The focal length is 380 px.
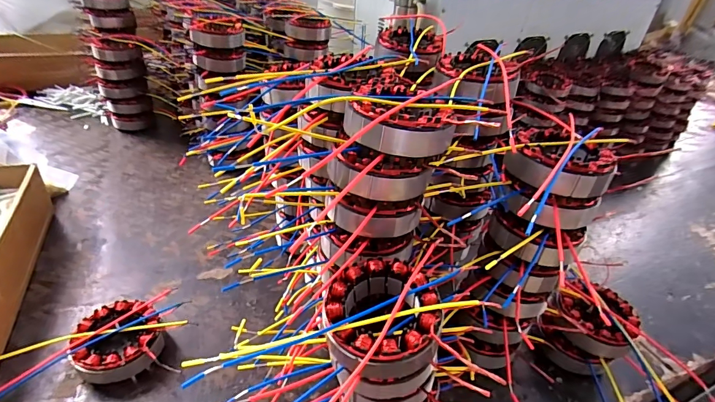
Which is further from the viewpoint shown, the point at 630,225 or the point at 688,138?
the point at 688,138

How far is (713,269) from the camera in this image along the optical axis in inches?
24.76

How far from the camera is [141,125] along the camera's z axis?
33.51 inches

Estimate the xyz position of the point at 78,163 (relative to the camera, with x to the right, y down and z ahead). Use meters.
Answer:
(-0.525, -0.071, 0.725)

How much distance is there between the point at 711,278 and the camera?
0.606 m

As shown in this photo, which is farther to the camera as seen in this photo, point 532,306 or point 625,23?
point 625,23

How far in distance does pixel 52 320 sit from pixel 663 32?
273.4 cm

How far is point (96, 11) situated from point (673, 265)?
1175 millimetres

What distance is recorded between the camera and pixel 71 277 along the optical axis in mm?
508

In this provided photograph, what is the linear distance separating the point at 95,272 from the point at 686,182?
1.182 m

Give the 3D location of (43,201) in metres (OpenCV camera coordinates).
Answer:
(-0.459, 0.000, 0.563)

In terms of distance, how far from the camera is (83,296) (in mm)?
486

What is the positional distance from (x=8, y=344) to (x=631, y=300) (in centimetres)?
79.6

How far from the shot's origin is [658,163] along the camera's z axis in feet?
3.328

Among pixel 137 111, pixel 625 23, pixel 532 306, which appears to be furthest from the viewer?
pixel 625 23

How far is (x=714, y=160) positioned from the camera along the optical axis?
1.021 meters

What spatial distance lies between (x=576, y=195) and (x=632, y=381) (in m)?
0.280

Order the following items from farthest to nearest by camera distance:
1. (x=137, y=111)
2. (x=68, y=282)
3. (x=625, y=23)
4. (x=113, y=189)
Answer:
(x=625, y=23), (x=137, y=111), (x=113, y=189), (x=68, y=282)

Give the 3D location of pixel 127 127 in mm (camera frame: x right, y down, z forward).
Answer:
(-498, -160, 835)

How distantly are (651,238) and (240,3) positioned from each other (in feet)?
3.156

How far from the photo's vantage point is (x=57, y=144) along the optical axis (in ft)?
2.561

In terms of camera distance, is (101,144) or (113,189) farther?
(101,144)

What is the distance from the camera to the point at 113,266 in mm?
532
